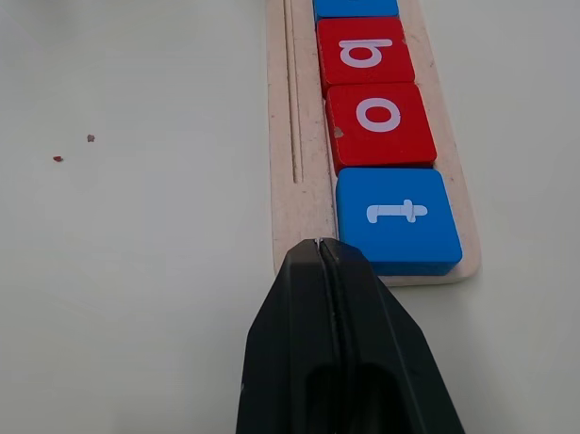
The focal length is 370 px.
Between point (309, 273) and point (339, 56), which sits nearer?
point (309, 273)

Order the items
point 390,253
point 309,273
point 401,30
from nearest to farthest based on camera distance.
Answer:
point 309,273, point 390,253, point 401,30

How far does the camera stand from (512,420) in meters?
0.109

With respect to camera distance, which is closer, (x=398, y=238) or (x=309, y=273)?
(x=309, y=273)

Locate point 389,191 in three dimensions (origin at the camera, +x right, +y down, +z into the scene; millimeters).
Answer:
(30, -8, 114)

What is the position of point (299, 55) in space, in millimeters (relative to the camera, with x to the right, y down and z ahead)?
(4, -63, 145)

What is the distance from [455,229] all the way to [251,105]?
0.281 feet

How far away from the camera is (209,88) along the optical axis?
146mm

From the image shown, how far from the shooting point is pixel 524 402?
111 mm

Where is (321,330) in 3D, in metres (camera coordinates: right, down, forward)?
(0.005, 0.019, 0.063)

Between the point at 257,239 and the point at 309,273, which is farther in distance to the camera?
the point at 257,239

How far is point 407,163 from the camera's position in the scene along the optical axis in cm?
12.1

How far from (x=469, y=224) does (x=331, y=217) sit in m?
0.046

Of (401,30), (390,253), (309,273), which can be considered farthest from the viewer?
(401,30)

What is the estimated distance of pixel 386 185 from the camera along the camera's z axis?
0.115 meters

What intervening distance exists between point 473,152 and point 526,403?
0.085 m

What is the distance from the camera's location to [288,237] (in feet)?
0.388

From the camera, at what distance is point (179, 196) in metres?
0.129

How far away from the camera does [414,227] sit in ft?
0.358

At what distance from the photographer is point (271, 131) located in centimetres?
13.5

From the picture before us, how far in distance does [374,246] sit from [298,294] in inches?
1.71

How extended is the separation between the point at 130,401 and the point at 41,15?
16.2 cm

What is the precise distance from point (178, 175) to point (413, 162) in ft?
0.264
